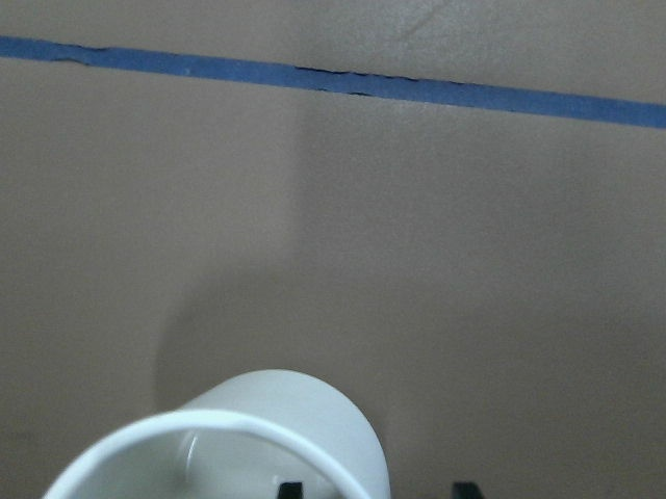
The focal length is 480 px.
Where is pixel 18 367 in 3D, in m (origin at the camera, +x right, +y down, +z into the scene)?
(-0.136, 0.052, 0.207)

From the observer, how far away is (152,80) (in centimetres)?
21.1

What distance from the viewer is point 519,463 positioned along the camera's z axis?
188 millimetres

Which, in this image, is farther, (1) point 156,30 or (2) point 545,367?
(1) point 156,30

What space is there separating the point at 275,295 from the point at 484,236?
0.292 ft

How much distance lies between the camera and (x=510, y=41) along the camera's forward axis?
199 millimetres

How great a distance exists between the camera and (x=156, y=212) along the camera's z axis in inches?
8.14

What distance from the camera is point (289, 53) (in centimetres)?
20.7

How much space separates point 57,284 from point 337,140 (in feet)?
0.445

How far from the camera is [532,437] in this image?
18.8cm

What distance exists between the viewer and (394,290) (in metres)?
0.196

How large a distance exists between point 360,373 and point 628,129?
146 millimetres

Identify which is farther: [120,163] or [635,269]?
[120,163]

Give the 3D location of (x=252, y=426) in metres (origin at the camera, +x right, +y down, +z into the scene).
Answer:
(-0.024, 0.052, 0.139)

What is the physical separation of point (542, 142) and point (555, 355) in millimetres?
85

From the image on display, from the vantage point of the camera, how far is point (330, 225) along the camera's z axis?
0.200 m

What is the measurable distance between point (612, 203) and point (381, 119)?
99 mm

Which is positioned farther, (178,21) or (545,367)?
(178,21)

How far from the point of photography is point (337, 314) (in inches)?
7.78

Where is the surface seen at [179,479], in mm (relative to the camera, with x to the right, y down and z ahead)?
(-63, 94, 195)

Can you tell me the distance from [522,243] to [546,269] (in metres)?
0.014
